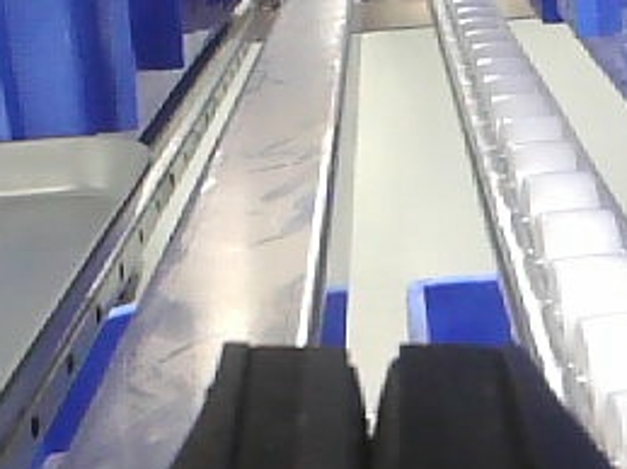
In this image, the depth of the surface at (284, 397) is roughly 97 millimetres.
The depth of the surface at (320, 131) is 450 millimetres.
Along the camera's viewing axis, the surface at (289, 228) is 364 millimetres out.
The distance between the lens and the surface at (15, 276) is 319 millimetres.
The surface at (531, 300) lies at roughly 322 millimetres from the camera.
